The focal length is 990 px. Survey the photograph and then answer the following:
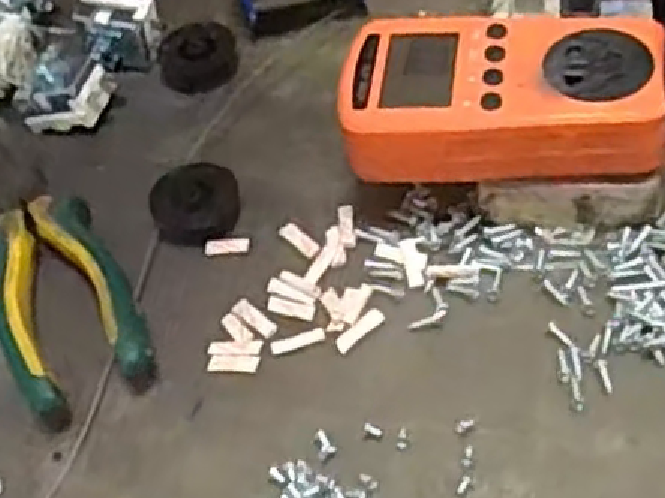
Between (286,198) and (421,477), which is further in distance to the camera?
(286,198)

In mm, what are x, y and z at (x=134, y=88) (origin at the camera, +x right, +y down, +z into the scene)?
(-99, -80, 520)

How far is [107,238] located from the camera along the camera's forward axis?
0.45m

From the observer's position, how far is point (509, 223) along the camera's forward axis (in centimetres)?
41.3

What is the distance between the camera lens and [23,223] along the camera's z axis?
448 millimetres

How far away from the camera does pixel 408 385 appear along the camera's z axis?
1.242ft

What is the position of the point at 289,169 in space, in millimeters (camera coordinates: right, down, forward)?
(-19, -36, 464)

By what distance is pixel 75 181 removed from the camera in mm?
483

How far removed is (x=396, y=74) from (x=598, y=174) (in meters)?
0.09

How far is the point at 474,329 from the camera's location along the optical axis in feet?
1.28

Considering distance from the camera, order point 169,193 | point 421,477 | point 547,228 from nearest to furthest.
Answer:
point 421,477
point 547,228
point 169,193

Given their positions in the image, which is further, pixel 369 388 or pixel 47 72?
pixel 47 72

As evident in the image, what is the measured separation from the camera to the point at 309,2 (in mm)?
516

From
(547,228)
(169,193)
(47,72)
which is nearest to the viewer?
(547,228)

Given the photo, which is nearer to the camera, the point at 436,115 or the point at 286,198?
the point at 436,115

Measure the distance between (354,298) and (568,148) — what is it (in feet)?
0.34

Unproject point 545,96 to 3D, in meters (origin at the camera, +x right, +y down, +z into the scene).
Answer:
(0.081, -0.058, 0.373)

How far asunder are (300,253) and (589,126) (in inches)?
5.32

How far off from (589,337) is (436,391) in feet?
0.21

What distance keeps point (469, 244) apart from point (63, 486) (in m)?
0.18

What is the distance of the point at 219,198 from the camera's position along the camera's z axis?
17.59 inches

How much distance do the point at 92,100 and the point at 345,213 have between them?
145mm

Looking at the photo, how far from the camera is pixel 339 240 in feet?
1.40
